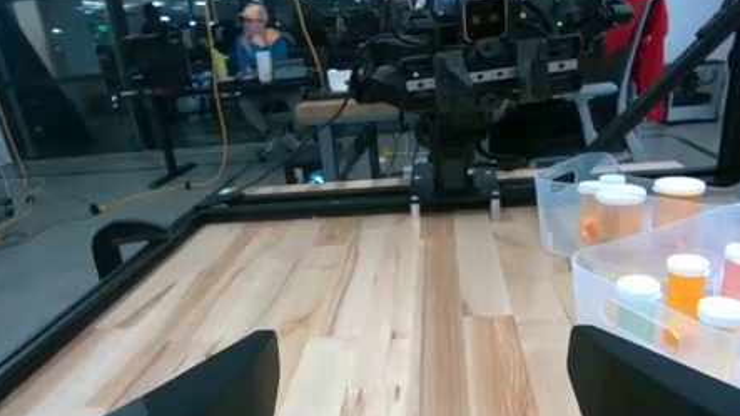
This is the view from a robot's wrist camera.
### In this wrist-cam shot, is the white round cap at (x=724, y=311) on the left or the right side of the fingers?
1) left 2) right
2

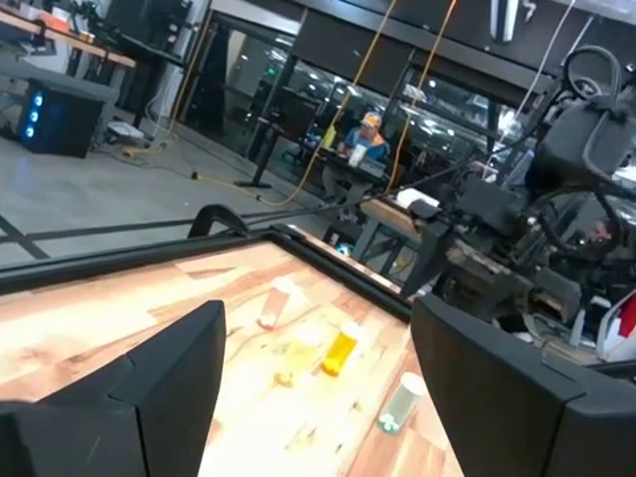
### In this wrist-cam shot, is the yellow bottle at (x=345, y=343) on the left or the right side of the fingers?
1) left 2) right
2

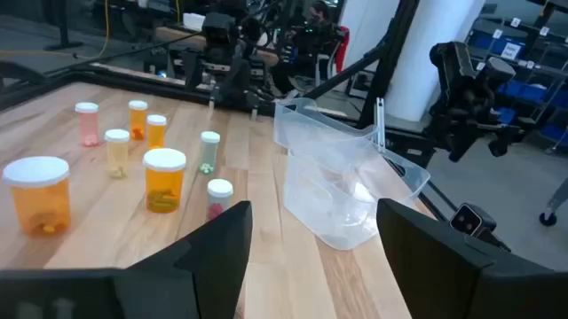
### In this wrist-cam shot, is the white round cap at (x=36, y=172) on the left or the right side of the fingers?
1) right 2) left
2

